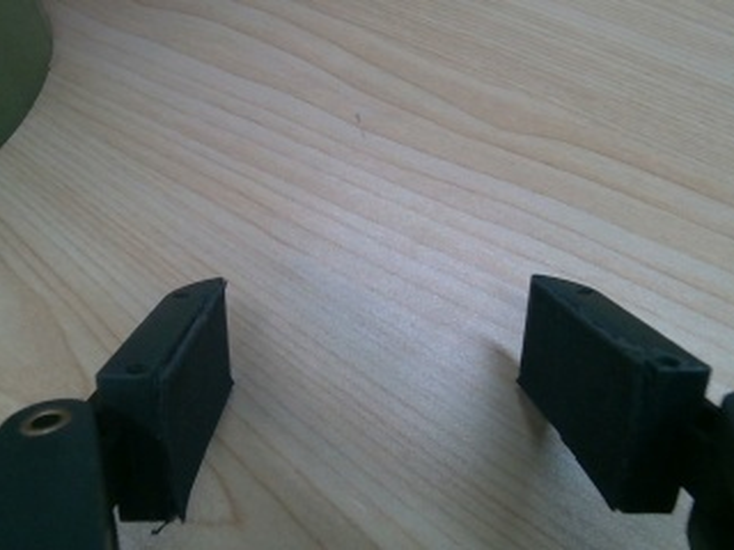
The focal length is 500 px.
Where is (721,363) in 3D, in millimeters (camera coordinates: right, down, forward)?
(78, 20, 115)

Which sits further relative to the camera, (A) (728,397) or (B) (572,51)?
(B) (572,51)

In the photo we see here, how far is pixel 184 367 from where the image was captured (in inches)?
2.65

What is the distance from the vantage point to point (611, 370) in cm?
7.1

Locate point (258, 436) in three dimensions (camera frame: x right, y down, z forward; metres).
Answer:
(-0.022, 0.033, 0.100)

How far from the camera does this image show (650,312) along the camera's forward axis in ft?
0.39

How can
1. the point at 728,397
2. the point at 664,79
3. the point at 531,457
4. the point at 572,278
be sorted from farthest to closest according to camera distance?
the point at 664,79 → the point at 572,278 → the point at 531,457 → the point at 728,397

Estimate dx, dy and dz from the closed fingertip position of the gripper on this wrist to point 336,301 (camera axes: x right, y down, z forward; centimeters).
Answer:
(-0.9, 0.0, 0.4)

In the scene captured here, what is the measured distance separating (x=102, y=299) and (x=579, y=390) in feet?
0.33

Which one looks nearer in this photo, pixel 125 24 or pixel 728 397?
pixel 728 397

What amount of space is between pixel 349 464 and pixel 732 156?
137 mm

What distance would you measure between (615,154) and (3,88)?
172 millimetres

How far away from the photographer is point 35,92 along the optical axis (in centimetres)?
14.4

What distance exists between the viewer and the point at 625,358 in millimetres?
68

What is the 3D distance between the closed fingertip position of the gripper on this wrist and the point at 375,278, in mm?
10

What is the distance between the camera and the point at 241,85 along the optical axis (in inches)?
6.01

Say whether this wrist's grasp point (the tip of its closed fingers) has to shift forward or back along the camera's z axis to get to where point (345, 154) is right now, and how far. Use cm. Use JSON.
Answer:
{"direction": "forward", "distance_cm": 2.7}

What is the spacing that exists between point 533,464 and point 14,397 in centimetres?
10.8

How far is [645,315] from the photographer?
0.393ft

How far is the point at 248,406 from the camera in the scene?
10.4 centimetres

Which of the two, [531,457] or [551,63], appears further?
[551,63]

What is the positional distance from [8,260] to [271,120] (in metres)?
0.08

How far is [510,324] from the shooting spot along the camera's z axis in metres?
0.12

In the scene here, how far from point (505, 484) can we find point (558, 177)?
83 mm

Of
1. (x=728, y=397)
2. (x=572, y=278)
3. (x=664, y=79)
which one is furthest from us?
(x=664, y=79)

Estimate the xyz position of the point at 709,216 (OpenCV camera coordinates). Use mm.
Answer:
(90, -15, 135)

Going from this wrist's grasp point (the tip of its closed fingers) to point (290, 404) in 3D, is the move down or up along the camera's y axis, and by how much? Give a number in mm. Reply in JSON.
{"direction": "down", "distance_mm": 21}
